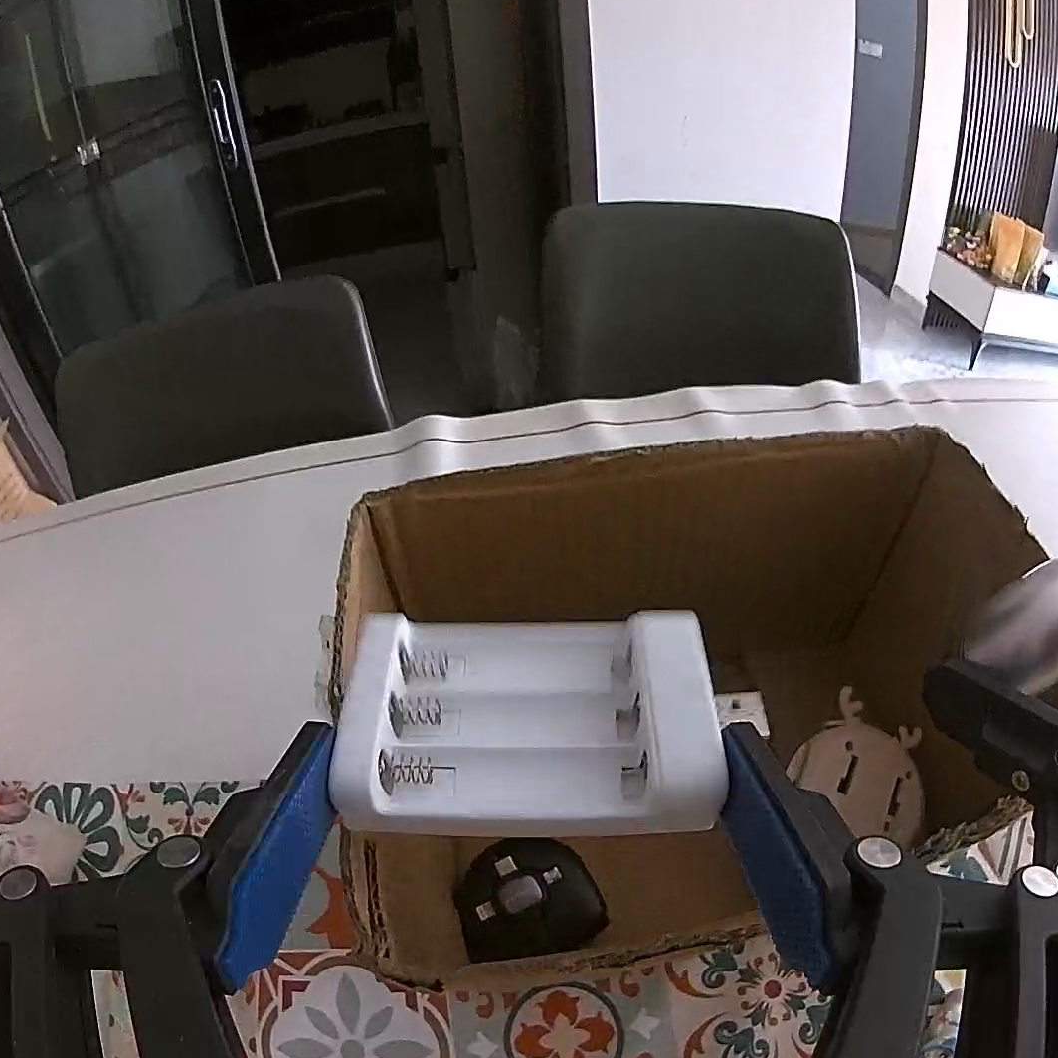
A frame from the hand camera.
(1) Report the depth value at the cardboard box near (829, 559).
Solution: 25.7cm.
(2) How long is the white battery charger near (470, 730) at its longest point?
Solution: 7.4cm.
(3) camera to the white battery charger near (470, 730) distance pls
Solution: 12.0cm.
